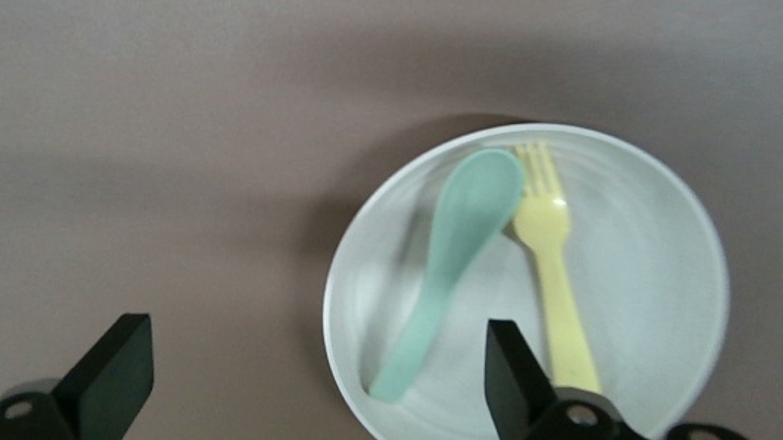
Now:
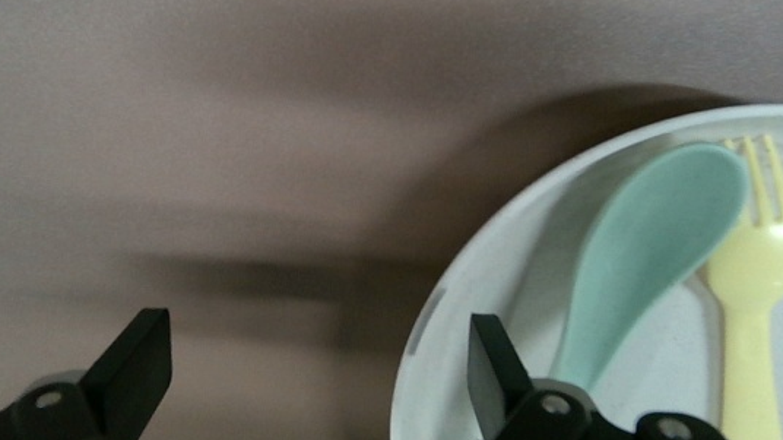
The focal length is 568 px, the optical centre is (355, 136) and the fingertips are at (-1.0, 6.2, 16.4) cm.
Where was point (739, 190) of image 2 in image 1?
[517, 177]
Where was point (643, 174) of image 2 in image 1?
[459, 167]
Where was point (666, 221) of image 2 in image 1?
[478, 196]
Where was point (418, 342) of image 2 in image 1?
[337, 267]
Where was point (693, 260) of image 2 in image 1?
[498, 222]
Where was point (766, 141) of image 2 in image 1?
[539, 145]
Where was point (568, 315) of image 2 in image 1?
[428, 256]
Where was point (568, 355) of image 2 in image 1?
[430, 281]
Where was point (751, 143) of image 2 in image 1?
[528, 148]
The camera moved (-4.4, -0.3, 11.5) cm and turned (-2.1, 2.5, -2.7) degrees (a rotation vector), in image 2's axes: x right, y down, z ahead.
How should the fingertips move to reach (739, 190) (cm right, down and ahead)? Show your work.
In image 1: (517, 177)
Lens distortion: small
With the camera's turn undone = (517, 177) rotated by (2.1, -2.5, 2.7) degrees = (489, 163)
Shift in x = 489 - 739 = -250 px
Pixels from centre = 489 - 355 = 134 px
Depth = (focal length × move right - pixels from centre × move ahead) / shift = (568 × (-4.4) - 134 × 11.5) / (-250) = (-2499.2 - 1541) / (-250) = -4040.2 / (-250) = 16.2 cm
Right of the camera ≈ 11.1 cm
Down from the camera ≈ 1.6 cm
Offset = (right, down, depth) - fingertips = (11.1, 1.6, 16.2) - (-1.0, 6.2, 16.4) = (12.1, -4.6, -0.2) cm
Is that point where the fingertips would close? no
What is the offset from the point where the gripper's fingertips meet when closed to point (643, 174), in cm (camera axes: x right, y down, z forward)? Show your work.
In image 1: (459, 167)
Lens distortion: small
With the camera's turn undone = (459, 167) rotated by (2.1, -2.5, 2.7) degrees = (432, 150)
Shift in x = 432 - 643 = -211 px
Pixels from centre = 432 - 355 = 77 px
Depth = (focal length × move right - pixels from centre × move ahead) / shift = (568 × (-4.4) - 77 × 11.5) / (-211) = (-2499.2 - 885.5) / (-211) = -3384.7 / (-211) = 16.0 cm
Right of the camera = (x - centre x) × depth / focal length = (643 - 355) × 16.0 / 568 = 8.1 cm
Down from the camera = (y - centre y) × depth / focal length = (174 - 136) × 16.0 / 568 = 1.1 cm
Offset = (right, down, depth) - fingertips = (8.1, 1.1, 16.0) - (-1.0, 6.2, 16.4) = (9.1, -5.1, -0.4) cm
Is that point where the fingertips would close? no
